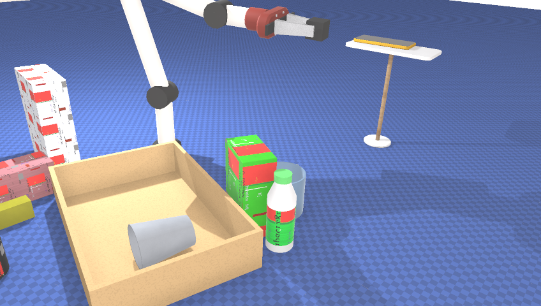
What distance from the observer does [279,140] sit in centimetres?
114.4

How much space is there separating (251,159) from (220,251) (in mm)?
156

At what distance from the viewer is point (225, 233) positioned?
30.20 inches

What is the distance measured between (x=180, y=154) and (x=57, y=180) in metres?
0.24

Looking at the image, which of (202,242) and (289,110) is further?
(289,110)

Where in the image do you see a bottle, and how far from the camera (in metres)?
[281, 213], 0.692 metres

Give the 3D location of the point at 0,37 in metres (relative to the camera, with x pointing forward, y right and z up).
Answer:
(2.135, -1.370, 0.585)

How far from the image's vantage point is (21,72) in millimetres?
908

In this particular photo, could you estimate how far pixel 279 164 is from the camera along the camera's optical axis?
0.85 meters

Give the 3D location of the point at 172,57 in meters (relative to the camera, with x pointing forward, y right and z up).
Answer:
(1.912, -0.446, 0.437)

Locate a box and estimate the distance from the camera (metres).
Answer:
[48, 112], 0.878 metres

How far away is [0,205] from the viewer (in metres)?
0.76

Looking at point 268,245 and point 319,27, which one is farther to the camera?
point 319,27

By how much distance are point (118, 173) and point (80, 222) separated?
0.14 m

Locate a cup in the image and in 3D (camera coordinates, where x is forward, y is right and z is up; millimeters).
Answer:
[160,239], at (654, -171, -135)

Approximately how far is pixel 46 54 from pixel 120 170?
1284 millimetres

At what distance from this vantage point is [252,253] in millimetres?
671

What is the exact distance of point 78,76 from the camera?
1.60 meters

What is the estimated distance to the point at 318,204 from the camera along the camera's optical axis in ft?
2.85

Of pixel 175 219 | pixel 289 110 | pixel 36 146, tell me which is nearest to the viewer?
pixel 175 219
